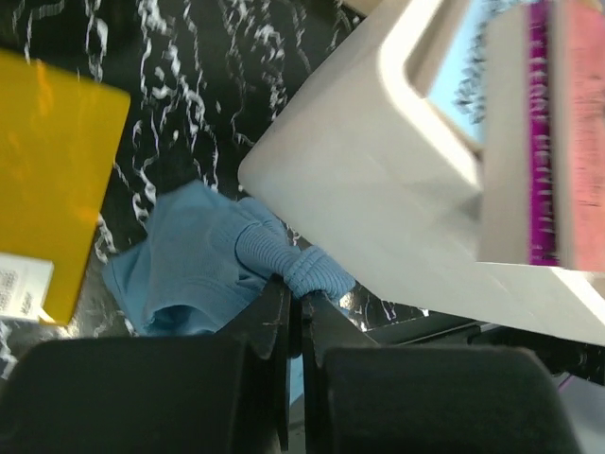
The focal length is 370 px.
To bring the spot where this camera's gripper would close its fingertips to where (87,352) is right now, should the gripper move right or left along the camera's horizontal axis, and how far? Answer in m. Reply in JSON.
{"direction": "left", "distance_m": 0.018}

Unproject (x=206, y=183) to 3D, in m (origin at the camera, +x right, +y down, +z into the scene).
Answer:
(-0.109, -0.053, 0.413)

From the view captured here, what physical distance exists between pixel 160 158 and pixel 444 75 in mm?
308

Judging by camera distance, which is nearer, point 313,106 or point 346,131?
point 346,131

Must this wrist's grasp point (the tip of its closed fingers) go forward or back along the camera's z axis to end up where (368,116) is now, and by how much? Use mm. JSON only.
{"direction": "forward", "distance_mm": 46}

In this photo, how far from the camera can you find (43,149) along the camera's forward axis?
1.145 feet

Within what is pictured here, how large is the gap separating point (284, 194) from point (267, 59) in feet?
0.64

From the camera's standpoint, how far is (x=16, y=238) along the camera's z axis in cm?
33.4

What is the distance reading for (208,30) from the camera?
1.386ft

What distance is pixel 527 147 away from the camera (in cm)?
17.1

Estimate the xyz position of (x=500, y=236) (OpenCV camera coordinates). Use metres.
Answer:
(0.096, 0.003, 0.180)

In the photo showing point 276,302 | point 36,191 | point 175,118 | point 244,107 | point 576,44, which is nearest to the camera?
point 276,302

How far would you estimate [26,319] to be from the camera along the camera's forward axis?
0.33 meters

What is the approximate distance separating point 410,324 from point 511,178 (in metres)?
0.38

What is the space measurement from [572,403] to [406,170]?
0.635ft

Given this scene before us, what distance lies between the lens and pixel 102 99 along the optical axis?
0.37 metres

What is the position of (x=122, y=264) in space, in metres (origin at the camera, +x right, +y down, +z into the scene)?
(-0.174, 0.033, 0.352)

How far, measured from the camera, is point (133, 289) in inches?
13.43

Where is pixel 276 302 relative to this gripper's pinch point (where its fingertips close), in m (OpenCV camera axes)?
(-0.006, 0.002, -0.042)

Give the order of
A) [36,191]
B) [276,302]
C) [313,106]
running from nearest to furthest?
[276,302] < [313,106] < [36,191]

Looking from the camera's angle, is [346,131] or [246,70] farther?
[246,70]

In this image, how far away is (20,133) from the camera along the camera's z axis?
34.3 cm

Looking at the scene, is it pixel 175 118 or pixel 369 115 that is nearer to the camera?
pixel 369 115

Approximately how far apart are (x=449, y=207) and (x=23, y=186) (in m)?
0.37

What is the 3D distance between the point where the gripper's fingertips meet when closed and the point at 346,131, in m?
0.11

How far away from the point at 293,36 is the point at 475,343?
510 millimetres

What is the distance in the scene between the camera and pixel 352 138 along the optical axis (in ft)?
0.72
